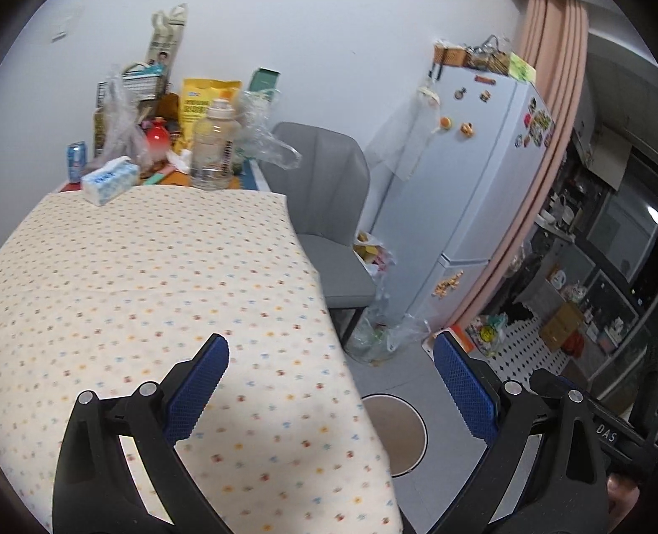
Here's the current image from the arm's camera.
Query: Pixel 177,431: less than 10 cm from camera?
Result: Yep
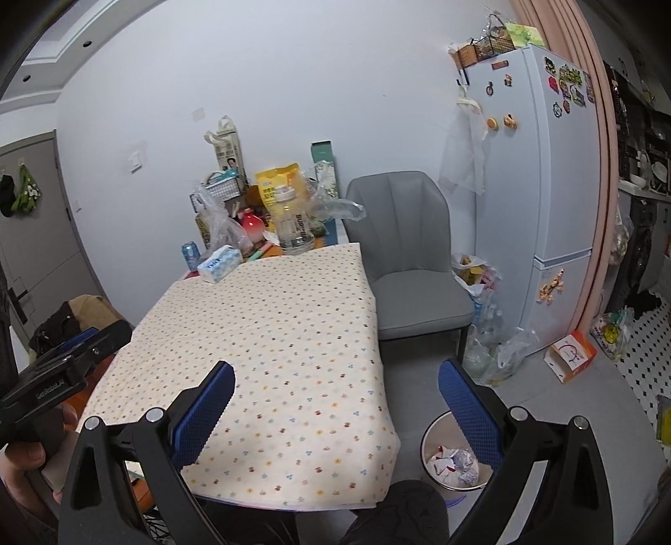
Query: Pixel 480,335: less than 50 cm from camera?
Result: Nope
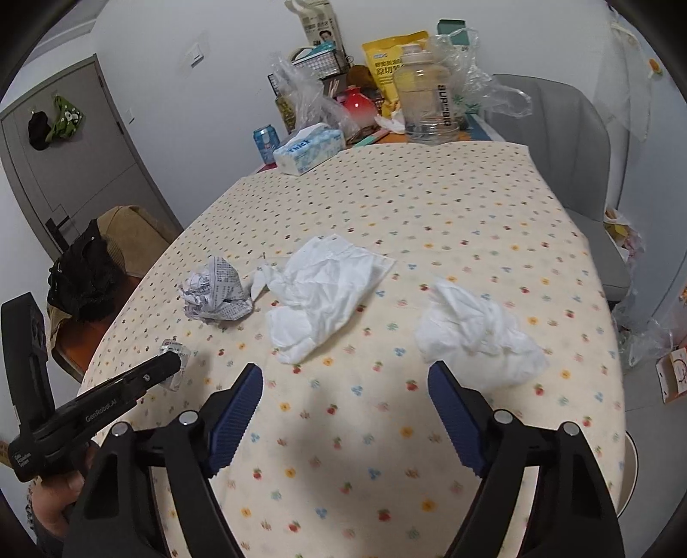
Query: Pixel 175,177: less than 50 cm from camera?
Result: Nope
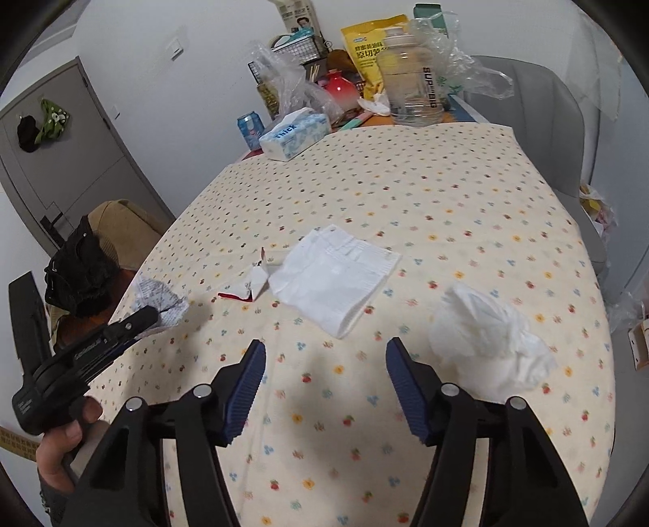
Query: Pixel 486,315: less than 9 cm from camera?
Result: Nope
